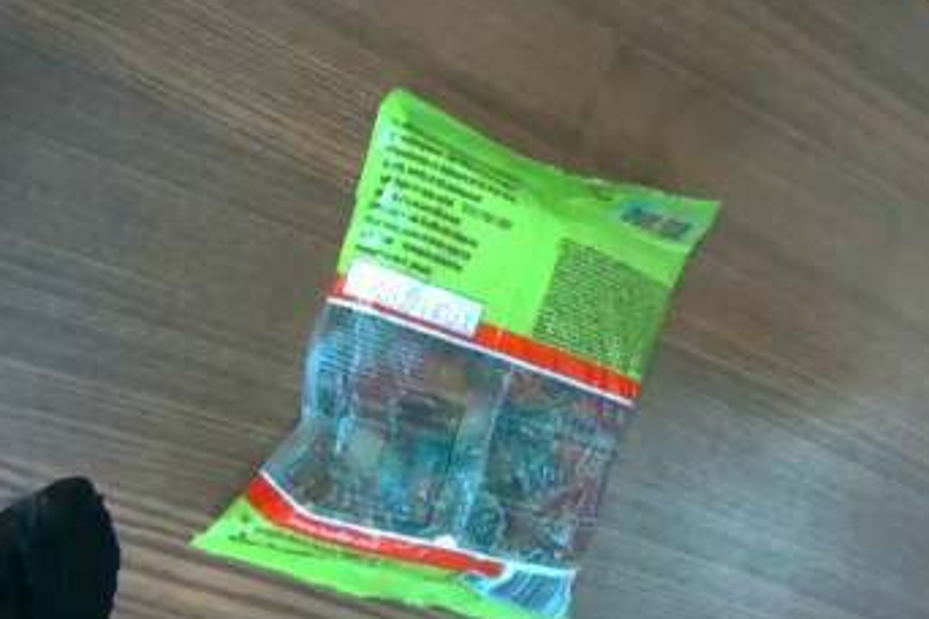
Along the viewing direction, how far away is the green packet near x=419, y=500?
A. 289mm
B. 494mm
A
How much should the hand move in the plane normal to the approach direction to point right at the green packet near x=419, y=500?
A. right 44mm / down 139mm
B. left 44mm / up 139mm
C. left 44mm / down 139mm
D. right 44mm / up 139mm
C
